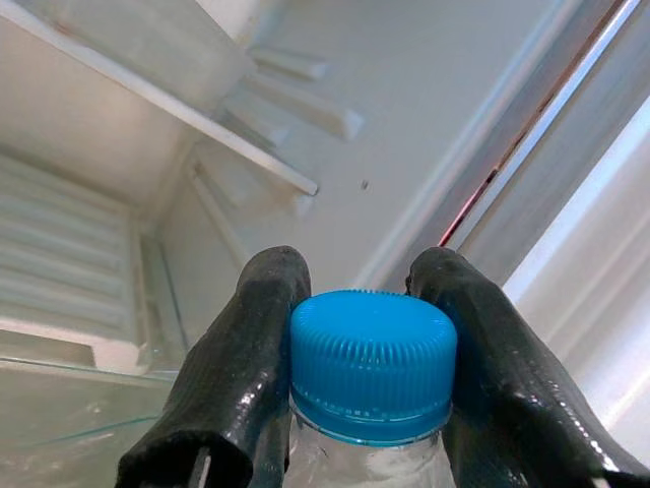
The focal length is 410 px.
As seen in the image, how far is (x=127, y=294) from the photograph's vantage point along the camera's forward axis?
0.976 feet

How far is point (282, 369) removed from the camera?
0.07 m

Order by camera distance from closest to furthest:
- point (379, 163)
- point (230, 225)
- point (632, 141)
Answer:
point (632, 141) → point (379, 163) → point (230, 225)

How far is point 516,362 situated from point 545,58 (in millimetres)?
177

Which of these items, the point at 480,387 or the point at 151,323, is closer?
the point at 480,387

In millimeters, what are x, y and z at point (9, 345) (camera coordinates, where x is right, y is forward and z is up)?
(-168, 218, -56)

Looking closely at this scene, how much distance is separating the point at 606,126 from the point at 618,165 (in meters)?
0.02

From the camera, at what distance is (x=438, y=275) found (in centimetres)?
8.6

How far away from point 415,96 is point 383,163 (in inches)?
1.70

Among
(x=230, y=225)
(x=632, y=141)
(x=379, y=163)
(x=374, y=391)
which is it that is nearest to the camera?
(x=374, y=391)

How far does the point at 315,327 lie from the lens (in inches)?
2.72

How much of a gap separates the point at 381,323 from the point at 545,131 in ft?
0.49

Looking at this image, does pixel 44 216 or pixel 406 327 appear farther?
pixel 44 216

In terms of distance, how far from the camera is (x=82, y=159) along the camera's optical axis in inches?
17.20

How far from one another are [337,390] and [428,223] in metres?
0.15

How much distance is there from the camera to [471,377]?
0.215 ft

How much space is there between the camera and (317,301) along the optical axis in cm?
7.8

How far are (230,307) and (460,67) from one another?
202mm

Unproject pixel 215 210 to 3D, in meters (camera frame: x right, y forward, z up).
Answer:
(-0.097, 0.361, 0.025)

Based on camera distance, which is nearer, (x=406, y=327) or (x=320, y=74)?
(x=406, y=327)

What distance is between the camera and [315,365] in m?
0.07

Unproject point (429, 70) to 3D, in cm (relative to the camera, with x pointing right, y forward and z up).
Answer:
(5.9, 23.6, 9.7)

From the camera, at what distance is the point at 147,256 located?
37.7 centimetres
